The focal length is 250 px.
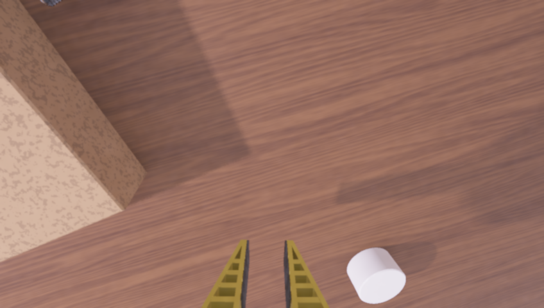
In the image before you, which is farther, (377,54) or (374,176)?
(374,176)

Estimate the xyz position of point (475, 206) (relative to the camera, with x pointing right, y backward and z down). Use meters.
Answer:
(0.163, -0.196, 0.042)

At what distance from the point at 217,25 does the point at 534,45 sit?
182 millimetres

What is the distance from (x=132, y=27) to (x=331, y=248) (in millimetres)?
187

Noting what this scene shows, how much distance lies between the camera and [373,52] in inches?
5.13

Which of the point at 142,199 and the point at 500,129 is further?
the point at 500,129

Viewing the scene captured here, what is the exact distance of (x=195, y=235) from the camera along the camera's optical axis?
0.163 m

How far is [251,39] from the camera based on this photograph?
11.8cm

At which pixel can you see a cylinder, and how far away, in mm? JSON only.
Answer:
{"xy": [375, 275], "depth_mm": 178}

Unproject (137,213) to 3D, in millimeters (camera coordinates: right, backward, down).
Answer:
(-81, -148, 36)

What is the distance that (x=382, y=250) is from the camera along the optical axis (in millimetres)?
195

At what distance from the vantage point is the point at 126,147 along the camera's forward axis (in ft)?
0.418

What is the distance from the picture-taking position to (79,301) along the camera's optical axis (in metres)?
0.170

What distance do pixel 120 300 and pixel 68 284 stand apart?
0.113ft

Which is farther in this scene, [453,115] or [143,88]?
[453,115]

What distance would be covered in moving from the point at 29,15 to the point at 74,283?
0.159m

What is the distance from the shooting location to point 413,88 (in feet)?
0.469

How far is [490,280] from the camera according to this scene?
0.247m
